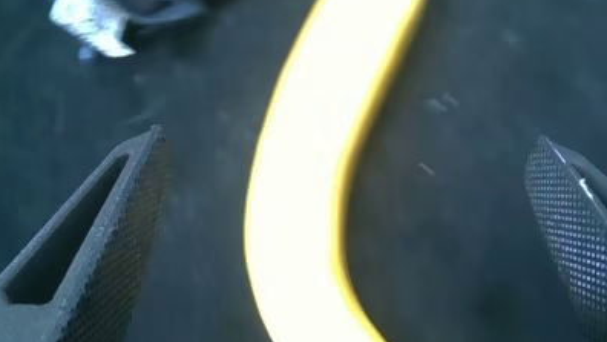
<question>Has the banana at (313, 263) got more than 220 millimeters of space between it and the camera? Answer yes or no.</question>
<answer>no</answer>
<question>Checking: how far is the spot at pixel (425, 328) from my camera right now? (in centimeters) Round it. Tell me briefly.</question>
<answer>The depth of the spot at pixel (425, 328) is 19 centimeters.</answer>
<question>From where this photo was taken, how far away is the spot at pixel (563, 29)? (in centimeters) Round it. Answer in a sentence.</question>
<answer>The range from the camera to the spot at pixel (563, 29) is 19 centimeters.</answer>
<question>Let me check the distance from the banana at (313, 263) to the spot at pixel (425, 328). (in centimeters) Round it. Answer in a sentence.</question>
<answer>A string stretched from the banana at (313, 263) to the spot at pixel (425, 328) would measure 6 centimeters.</answer>
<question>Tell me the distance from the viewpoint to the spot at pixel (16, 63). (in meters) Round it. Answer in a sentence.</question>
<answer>The camera sees the spot at pixel (16, 63) at a depth of 0.21 meters.</answer>
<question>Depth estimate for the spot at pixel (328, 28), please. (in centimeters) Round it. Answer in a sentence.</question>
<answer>The distance from the camera to the spot at pixel (328, 28) is 17 centimeters.</answer>
